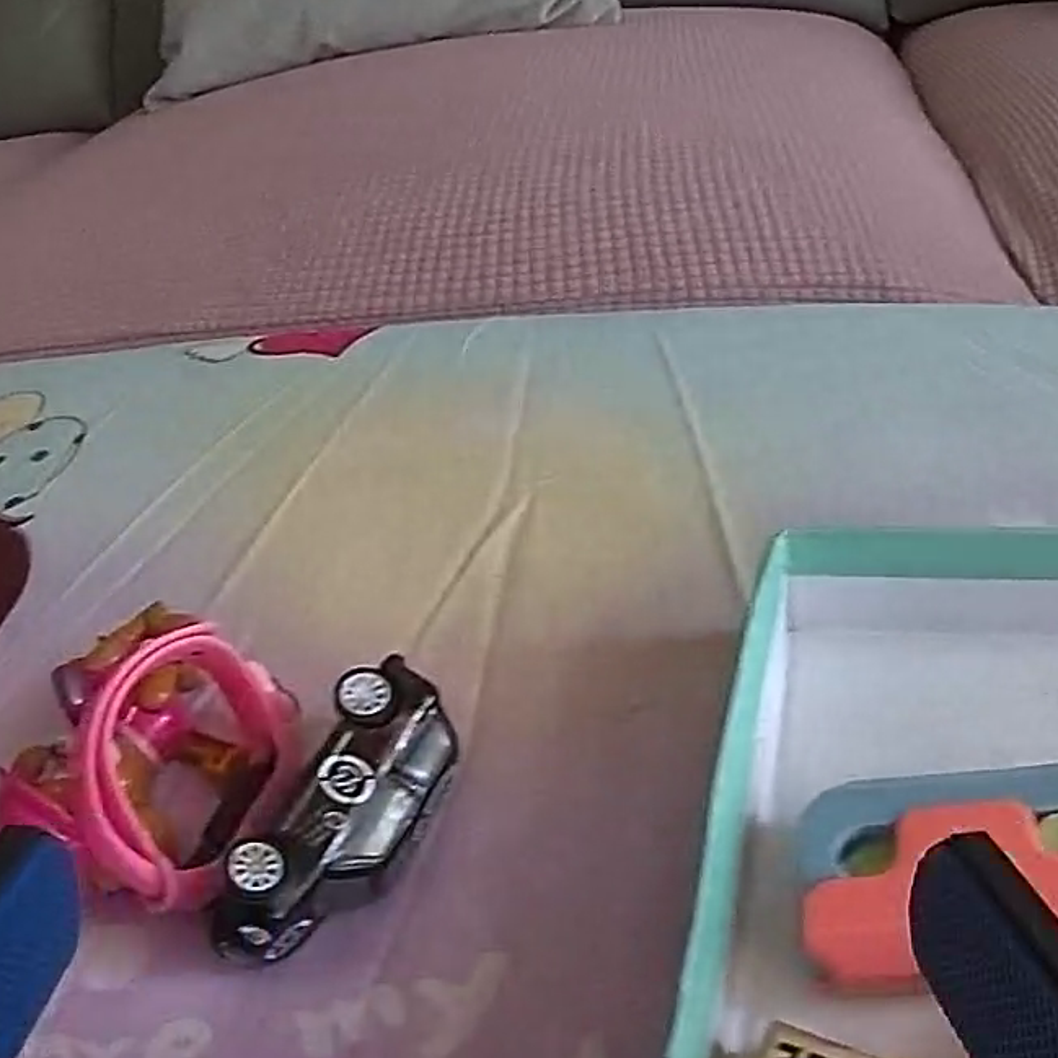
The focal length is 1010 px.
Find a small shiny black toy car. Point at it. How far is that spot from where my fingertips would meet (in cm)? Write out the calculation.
Where the fingertips would meet: pixel (494, 818), depth ≈ 12.9 cm
Small shiny black toy car: pixel (354, 814), depth ≈ 19.3 cm
Ahead = object depth - fingertip depth = 19.3 - 12.9 = 6.4 cm
Right of the fingertips ≈ -2.7 cm
Down from the fingertips ≈ 1.7 cm
Total distance = √(ahead² + right² + down²) = √(6.4² + (-2.7)² + 1.7²) = 7.2 cm
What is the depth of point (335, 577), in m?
0.278
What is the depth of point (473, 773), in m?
0.222
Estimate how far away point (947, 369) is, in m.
0.296
